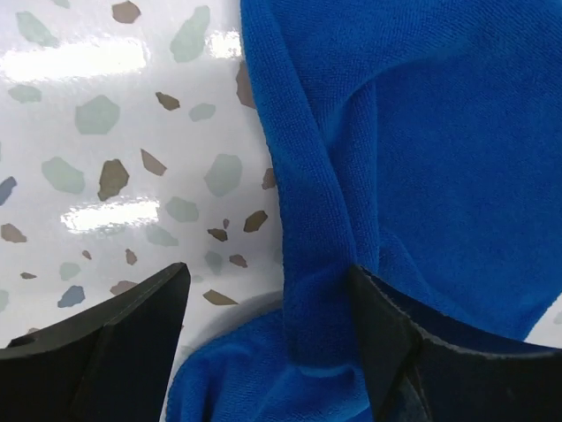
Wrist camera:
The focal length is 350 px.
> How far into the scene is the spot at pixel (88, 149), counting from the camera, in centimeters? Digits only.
14.9
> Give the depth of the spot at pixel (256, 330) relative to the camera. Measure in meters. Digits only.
0.178
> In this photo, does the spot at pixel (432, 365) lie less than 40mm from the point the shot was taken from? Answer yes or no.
No.
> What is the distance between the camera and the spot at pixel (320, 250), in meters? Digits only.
0.142
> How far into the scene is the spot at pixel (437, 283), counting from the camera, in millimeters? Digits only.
191
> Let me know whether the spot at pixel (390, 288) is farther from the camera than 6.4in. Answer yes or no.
No.
